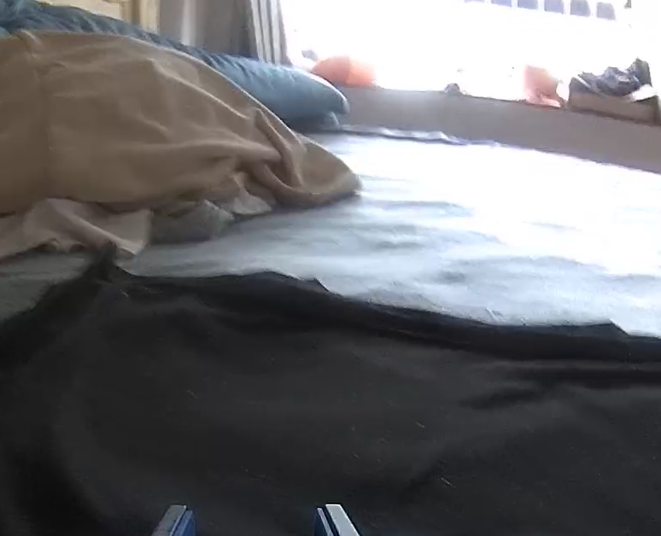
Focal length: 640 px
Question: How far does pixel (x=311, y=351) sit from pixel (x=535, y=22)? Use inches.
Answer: That's roughly 102.8 in.

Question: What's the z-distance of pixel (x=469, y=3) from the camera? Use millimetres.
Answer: It's about 2558 mm away.

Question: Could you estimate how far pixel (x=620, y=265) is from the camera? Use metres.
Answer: About 0.556 m from the camera.

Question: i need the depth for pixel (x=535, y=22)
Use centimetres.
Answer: It's about 251.4 cm away.

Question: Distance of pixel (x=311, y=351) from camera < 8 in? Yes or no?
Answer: no

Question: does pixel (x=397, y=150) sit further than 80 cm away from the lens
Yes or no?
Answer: yes

